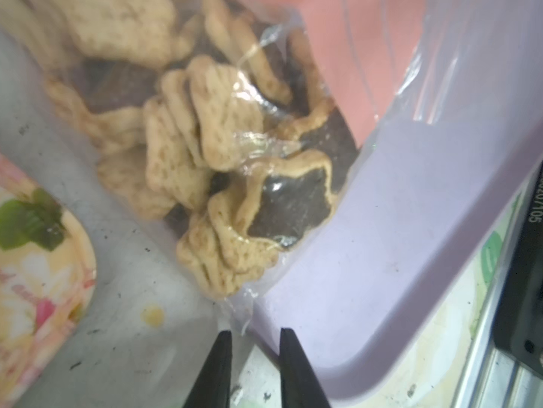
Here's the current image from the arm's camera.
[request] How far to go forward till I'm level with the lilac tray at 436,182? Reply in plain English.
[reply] Along the tool axis, the lilac tray at 436,182 sits beyond the tool tip by 6.7 centimetres.
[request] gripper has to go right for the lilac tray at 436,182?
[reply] yes
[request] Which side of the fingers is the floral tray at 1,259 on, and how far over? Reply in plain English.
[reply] Measured sideways from the fingers, the position of the floral tray at 1,259 is 8.3 centimetres to the left.
